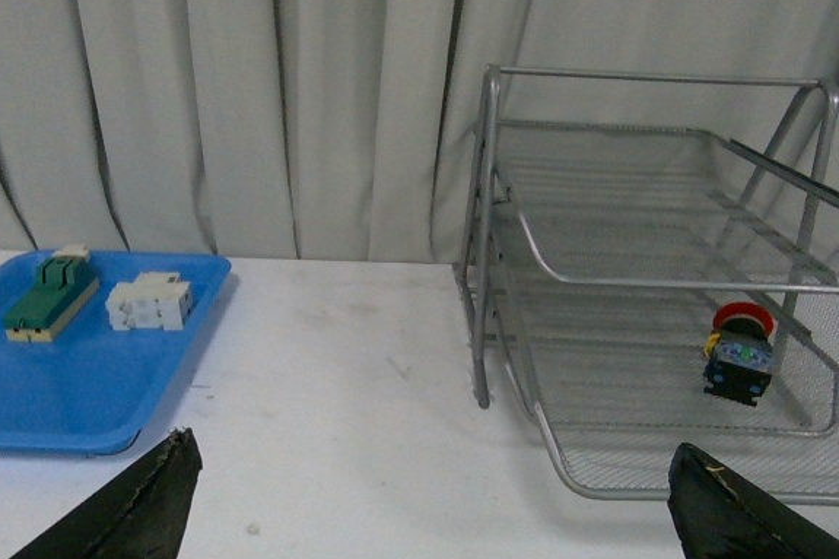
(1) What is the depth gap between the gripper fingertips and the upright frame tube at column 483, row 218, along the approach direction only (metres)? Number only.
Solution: 0.405
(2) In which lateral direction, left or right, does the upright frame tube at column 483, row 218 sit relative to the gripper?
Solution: right
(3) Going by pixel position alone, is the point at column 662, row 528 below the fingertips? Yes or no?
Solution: Yes.
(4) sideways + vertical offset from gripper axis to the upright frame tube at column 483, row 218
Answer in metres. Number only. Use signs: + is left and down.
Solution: -0.090, 0.111
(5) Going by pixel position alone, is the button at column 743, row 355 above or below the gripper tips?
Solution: Above.
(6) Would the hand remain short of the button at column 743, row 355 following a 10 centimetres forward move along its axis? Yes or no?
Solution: Yes.
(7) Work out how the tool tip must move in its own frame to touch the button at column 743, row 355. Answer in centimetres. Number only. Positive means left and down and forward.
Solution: -24.1, 14.8, 24.5
